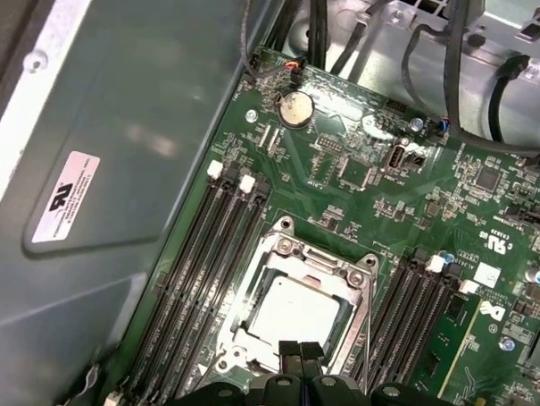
Who's closer to the camera, the spot at 361,250 or the spot at 100,102?
Looks like the spot at 100,102.

Which one is deeper in the image, the spot at 106,50 or the spot at 304,105?
Probably the spot at 304,105.

Between the spot at 325,72 and the spot at 361,250, what's the distance?
Straight line: 11.1 centimetres.

Depth to the spot at 240,62, please.
Depth: 21.4 centimetres.

Tell me the distance from the viewpoint to the spot at 325,72.
It's about 21.8 centimetres away.

How far from the camera would you say the spot at 364,317 is?
The spot at 364,317 sits about 21.0 centimetres away.

Tell me the distance between the spot at 364,317 and the spot at 304,105.
The distance is about 13.1 centimetres.

